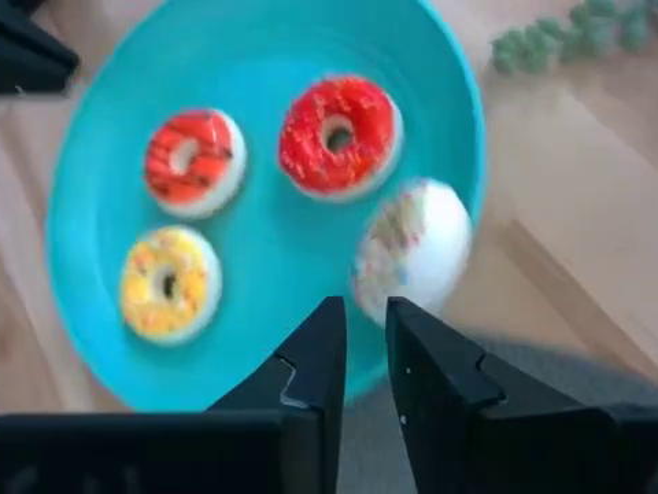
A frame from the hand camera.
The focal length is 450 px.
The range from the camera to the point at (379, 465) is 6.4 in.
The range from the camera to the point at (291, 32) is 8.2 in.
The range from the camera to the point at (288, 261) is 7.4 in.
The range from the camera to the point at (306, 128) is 6.9 in.
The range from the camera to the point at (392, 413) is 6.5 in.
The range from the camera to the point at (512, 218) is 6.4 in.
